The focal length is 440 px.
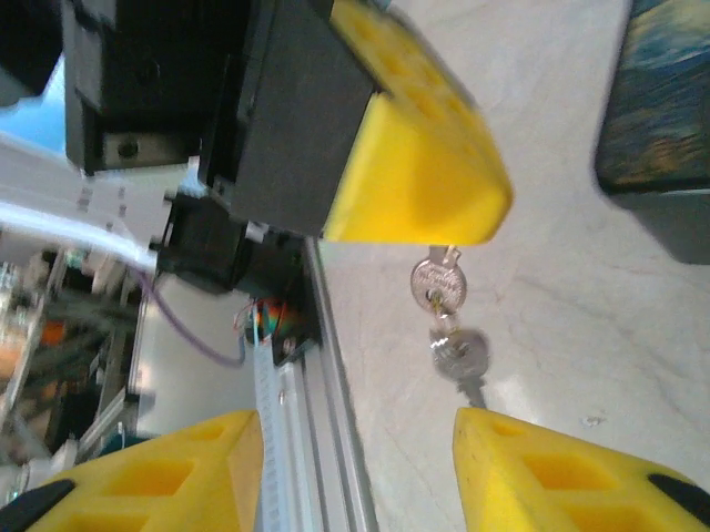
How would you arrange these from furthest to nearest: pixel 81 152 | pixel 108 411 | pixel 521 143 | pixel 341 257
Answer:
pixel 108 411, pixel 341 257, pixel 521 143, pixel 81 152

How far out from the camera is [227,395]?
20.90 inches

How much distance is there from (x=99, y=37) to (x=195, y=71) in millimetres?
23

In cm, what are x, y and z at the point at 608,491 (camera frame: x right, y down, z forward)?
(3.6, 3.1, 6.0)

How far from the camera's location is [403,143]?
8.7cm

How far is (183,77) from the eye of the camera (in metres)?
0.11

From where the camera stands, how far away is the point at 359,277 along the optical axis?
1.316 feet

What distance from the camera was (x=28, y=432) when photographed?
2.88m

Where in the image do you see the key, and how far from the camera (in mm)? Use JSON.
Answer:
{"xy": [438, 283], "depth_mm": 115}

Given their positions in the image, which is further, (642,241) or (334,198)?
(642,241)

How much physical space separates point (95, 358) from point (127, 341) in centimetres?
30.9

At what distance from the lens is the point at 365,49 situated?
9.3cm

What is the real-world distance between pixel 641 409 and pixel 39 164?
0.45m

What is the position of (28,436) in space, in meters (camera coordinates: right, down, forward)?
(-2.130, 1.118, 2.861)

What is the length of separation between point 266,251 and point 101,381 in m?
3.32

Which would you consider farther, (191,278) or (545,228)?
(191,278)

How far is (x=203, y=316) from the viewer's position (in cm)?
67.3

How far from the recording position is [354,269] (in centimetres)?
41.1
